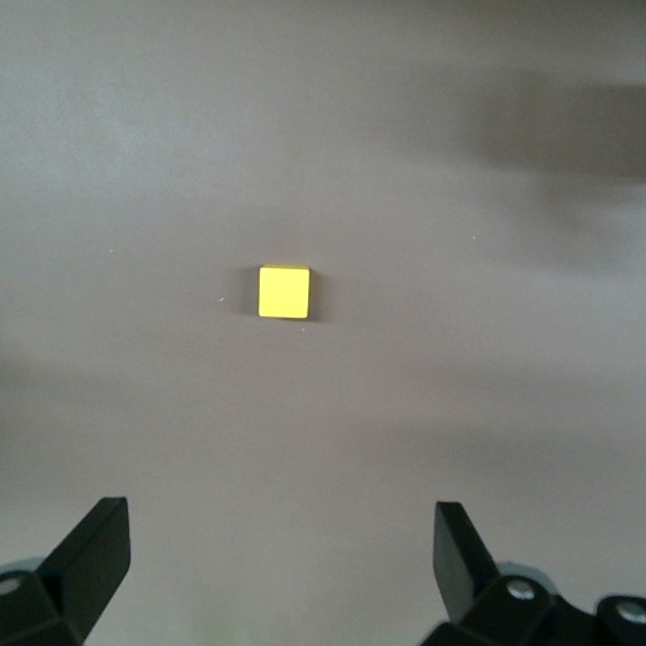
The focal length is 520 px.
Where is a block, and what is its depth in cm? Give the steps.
Position in the image: (285, 292)
Opposite edges: (255, 291), (311, 293)
Apparent size = √((311 − 255)² + (293 − 291)²) = 56 px
True size ≈ 5.6 cm
Distance from the camera = focal length × true size ÷ apparent size = 520 × 5.6 ÷ 56 = 52.0 cm
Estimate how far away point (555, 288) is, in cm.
57.5
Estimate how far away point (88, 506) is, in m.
0.626
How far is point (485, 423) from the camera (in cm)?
60.4
